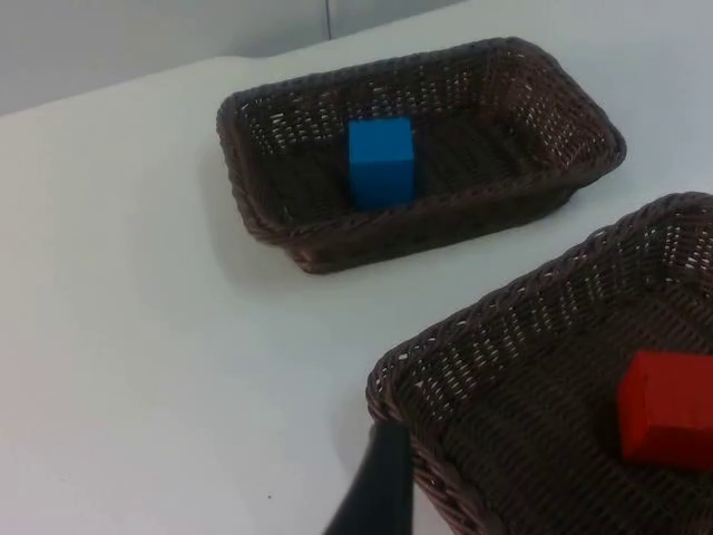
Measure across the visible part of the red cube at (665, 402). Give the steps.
Real span ≈ 6.6 cm
Endpoints: (665, 352), (665, 465)
Span in pixels = 465 − 352 = 113 px
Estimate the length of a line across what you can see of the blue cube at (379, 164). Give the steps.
Real span ≈ 4.8 cm
Endpoints: (350, 165), (414, 163)
Span in pixels = √((414 − 350)² + (165 − 163)²) = 64 px
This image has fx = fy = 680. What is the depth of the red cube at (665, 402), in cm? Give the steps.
Distance = focal length × real span / span in pixels = 680 × 6.6 / 113 = 39.7 cm
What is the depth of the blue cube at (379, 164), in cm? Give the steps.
Distance = focal length × real span / span in pixels = 680 × 4.8 / 64 = 51.0 cm
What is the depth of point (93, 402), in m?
0.468
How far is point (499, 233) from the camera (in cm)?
55.5
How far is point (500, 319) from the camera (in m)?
0.432
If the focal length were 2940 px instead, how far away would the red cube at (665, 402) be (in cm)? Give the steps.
Distance = focal length × real span / span in pixels = 2940 × 6.6 / 113 = 171.7 cm
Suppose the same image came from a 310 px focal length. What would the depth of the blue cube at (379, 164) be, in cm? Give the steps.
Distance = focal length × real span / span in pixels = 310 × 4.8 / 64 = 23.2 cm
